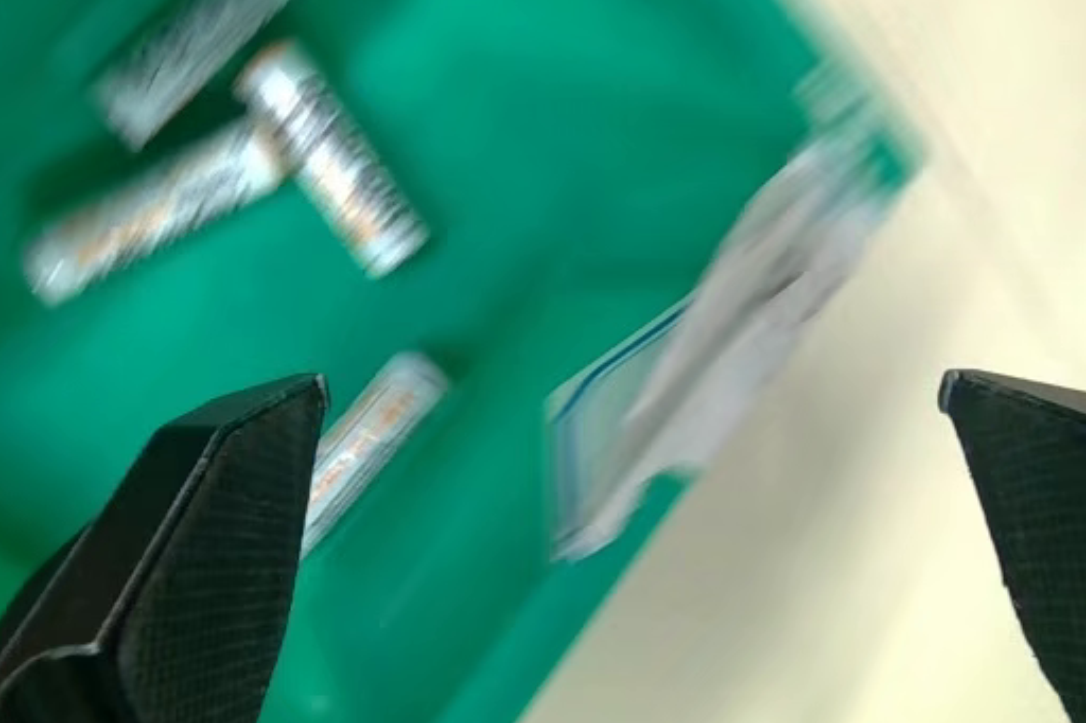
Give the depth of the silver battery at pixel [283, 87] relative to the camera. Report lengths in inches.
Roughly 7.1 inches.
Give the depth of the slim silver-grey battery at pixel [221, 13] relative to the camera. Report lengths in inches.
Roughly 6.7 inches.
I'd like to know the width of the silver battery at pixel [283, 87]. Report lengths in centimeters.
Roughly 1.8 centimeters.
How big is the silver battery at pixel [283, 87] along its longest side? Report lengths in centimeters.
Roughly 5.4 centimeters.
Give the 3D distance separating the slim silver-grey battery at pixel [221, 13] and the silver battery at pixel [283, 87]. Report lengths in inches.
Roughly 0.8 inches.
